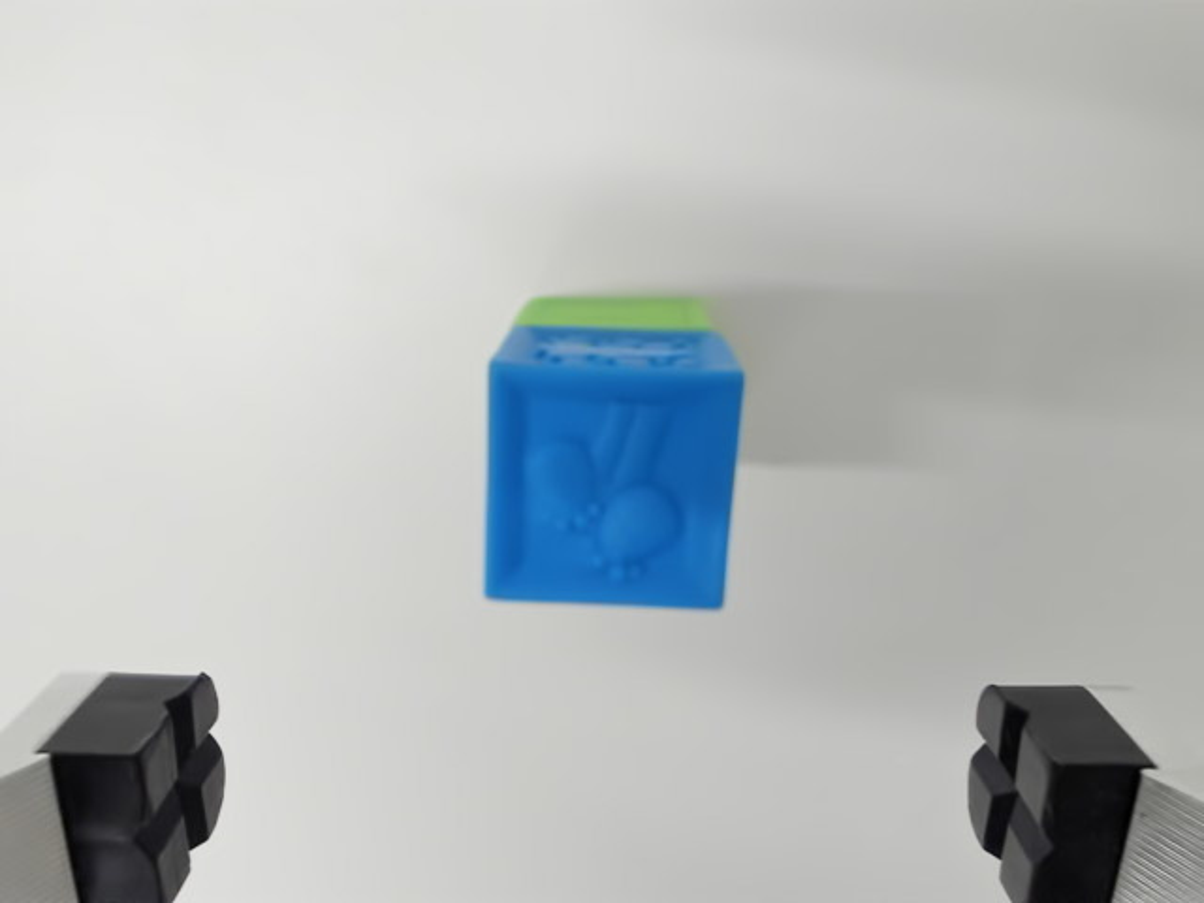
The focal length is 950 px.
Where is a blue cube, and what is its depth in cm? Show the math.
Location: (612, 422)
Edges: (490, 460), (733, 469)
Apparent span = √((733 - 490)² + (469 - 460)²) = 243 px
Actual span ≈ 5.2 cm
Depth = focal length × actual span / apparent span = 950 × 5.2 / 243 = 20.3 cm
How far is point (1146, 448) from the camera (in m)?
0.31
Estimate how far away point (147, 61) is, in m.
0.28
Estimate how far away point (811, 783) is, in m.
0.34
